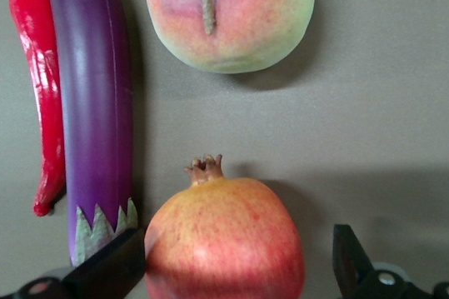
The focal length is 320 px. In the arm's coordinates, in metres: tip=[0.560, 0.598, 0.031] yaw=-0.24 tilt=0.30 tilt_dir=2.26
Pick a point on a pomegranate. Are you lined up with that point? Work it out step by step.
Pomegranate: at (226, 246)
Spot straight below the gripper: (241, 231)
Error right in the picture ≈ 0.003 m
Error up in the picture ≈ 0.003 m
Picture right, in the arm's axes = (cos(yaw), sin(yaw)) = (cos(-0.24), sin(-0.24)) = (0.971, -0.238)
Picture up, in the arm's axes = (-sin(yaw), cos(yaw)) = (0.238, 0.971)
Move = error right · picture right + error up · picture up = 0.003 · (0.971, -0.238) + 0.003 · (0.238, 0.971) = (0.004, 0.002) m
Goal = tip + move = (0.560, 0.598) + (0.004, 0.002) = (0.564, 0.600) m
Distance to move = √(0.004² + 0.002²) = 0.004 m
Lined up (within 0.02 m)? 0.004 < 0.02, so yes
